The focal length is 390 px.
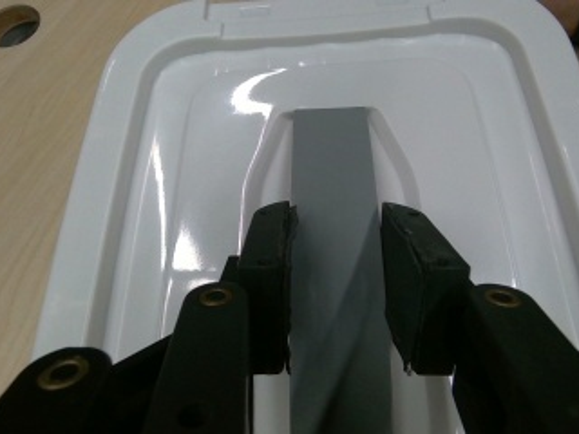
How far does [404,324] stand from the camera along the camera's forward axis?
83 mm

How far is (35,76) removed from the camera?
0.329m

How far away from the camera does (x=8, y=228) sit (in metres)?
0.279

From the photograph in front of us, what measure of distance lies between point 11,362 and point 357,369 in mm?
250

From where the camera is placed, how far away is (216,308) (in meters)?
0.069

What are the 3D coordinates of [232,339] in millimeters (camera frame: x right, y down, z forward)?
(-9, 19, 61)

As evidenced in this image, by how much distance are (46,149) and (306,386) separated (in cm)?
29.9

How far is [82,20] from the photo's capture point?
0.350 meters

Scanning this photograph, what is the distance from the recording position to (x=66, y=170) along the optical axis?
294mm

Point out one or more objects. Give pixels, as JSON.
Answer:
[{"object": "grey handle", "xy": [335, 198]}]

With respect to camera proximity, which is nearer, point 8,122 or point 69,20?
point 8,122

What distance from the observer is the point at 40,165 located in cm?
29.7

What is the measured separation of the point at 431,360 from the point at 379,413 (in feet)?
0.055

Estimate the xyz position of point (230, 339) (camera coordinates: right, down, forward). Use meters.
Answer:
(-0.009, 0.019, 0.061)

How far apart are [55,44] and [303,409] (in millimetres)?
378

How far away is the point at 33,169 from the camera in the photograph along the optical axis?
29.6cm

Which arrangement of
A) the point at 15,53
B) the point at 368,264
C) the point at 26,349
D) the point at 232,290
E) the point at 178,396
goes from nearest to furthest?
the point at 178,396 < the point at 232,290 < the point at 368,264 < the point at 26,349 < the point at 15,53

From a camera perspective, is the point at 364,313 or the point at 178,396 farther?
the point at 364,313
